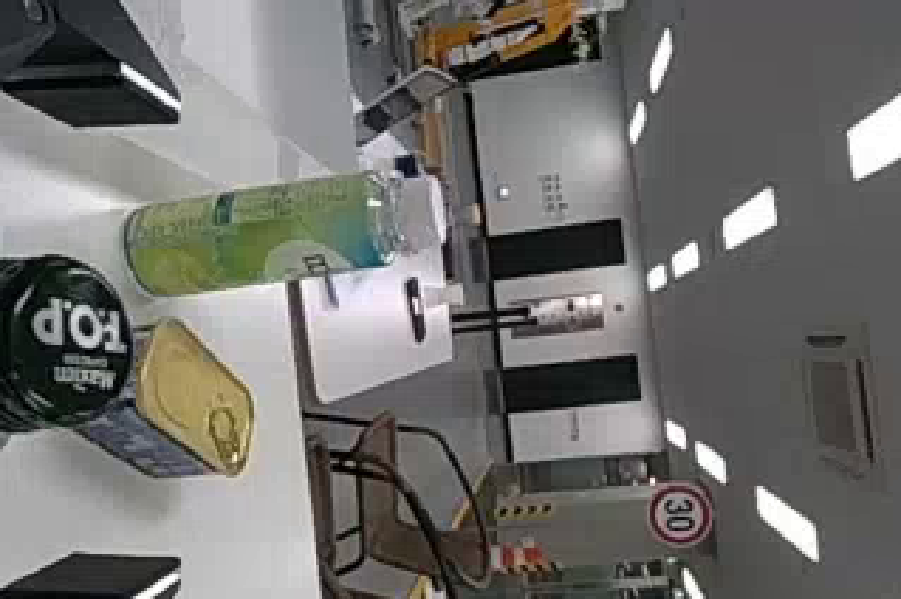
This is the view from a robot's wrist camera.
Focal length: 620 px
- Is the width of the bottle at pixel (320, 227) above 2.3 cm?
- yes
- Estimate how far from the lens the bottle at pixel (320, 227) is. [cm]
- 33.0 cm
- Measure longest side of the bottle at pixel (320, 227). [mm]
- 181 mm
